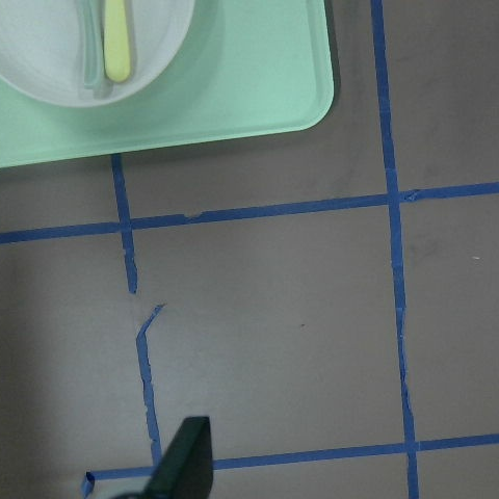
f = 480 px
For a straight-on approach to the plate at column 33, row 44, shift the end effector twenty-six centimetres left and twenty-one centimetres up.
Projected onto the approach axis, the distance from the fingertips to the plate at column 33, row 44 comes to twenty-seven centimetres.
